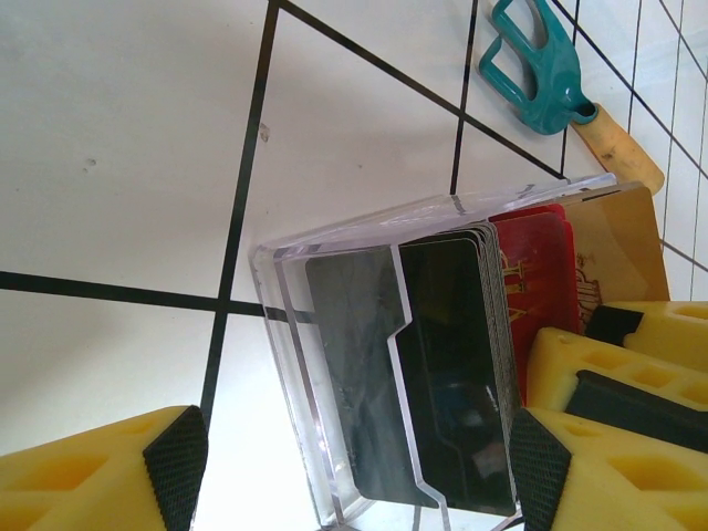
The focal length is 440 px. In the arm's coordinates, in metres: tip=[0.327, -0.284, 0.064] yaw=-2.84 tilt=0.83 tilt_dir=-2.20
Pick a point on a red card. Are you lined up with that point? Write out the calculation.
Red card: pixel (534, 235)
Going straight down, the gripper lands at: (239, 377)
Gap right in the picture ≈ 0.072 m
Gap up in the picture ≈ 0.044 m
Picture right, in the arm's axes = (cos(yaw), sin(yaw)) = (cos(-2.84), sin(-2.84)) = (-0.955, -0.297)
Picture up, in the arm's axes = (-sin(yaw), cos(yaw)) = (0.297, -0.955)
Move = gap right × picture right + gap up × picture up = 0.072 × (-0.955, -0.297) + 0.044 × (0.297, -0.955) = (-0.056, -0.063) m
Target = tip + move = (0.327, -0.284) + (-0.056, -0.063) = (0.271, -0.347) m
Distance to move = √((-0.056)² + (-0.063)²) = 0.084 m
Lined up (within 0.02 m)? 0.084 ≥ 0.02, so no
